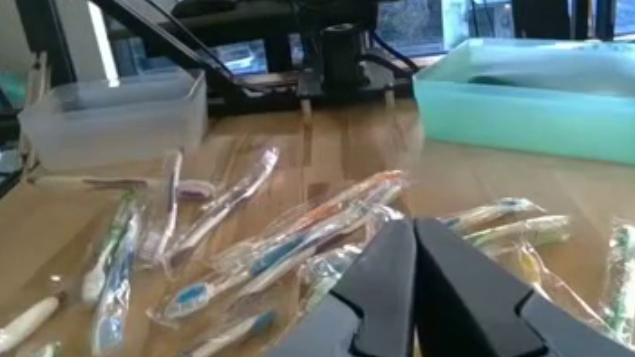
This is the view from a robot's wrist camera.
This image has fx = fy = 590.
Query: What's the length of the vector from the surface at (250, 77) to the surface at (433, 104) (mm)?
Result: 393 millimeters
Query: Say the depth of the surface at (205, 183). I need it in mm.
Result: 557 millimeters
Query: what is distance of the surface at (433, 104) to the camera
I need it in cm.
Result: 59 centimeters
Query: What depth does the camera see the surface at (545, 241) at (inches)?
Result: 16 inches
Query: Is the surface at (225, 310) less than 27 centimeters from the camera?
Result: No
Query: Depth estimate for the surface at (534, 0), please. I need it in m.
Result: 3.24 meters
